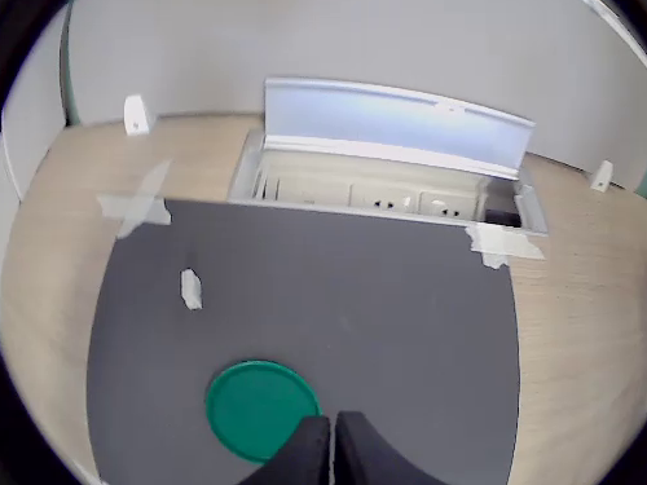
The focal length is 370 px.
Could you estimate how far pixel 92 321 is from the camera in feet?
0.843

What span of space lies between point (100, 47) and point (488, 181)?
549 mm

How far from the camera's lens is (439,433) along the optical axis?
23.0cm

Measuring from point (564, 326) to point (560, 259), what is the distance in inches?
3.35

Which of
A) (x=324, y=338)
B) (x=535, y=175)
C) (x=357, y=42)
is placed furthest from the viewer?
(x=535, y=175)

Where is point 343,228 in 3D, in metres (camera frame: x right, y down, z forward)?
(0.018, -0.013, 0.331)

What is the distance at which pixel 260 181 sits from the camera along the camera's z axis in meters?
0.377

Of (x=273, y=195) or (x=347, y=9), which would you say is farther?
(x=273, y=195)

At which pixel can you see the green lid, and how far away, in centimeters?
[262,410], 23.5 centimeters

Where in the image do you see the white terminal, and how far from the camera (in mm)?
(190, 289), 271 mm

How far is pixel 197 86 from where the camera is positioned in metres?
0.361

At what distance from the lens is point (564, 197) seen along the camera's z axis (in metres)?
0.384

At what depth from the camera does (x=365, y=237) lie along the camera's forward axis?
0.328m

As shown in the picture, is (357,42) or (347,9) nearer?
(347,9)

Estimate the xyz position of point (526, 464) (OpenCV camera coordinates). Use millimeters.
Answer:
(180, 212, 200)

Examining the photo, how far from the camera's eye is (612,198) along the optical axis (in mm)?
400

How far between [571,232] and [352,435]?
41.6cm

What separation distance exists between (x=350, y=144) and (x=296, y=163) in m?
0.064

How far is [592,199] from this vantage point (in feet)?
1.279

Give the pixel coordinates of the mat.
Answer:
[366,299]
